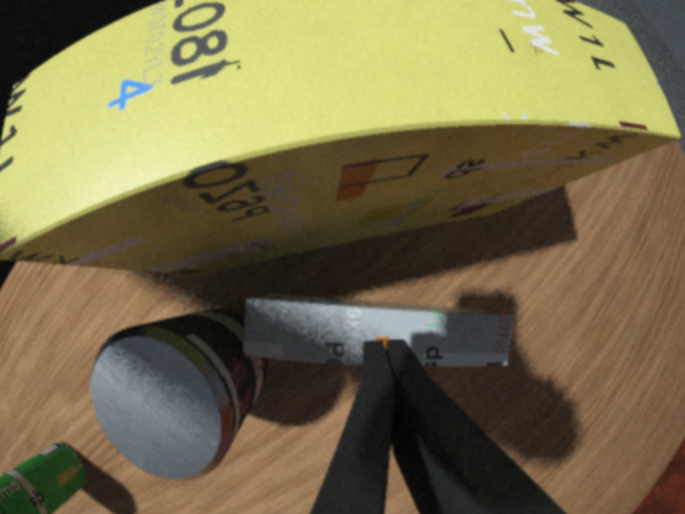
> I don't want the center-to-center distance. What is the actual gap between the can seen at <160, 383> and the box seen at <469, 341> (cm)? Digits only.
0.5
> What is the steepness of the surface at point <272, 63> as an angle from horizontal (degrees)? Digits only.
0
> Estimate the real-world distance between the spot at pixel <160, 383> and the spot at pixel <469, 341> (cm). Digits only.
14.4
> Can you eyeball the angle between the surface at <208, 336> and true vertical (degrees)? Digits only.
0
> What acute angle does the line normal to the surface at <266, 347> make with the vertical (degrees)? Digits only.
0
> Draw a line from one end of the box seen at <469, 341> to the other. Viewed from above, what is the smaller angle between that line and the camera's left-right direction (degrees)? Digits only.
4
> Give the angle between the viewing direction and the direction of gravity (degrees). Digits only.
7
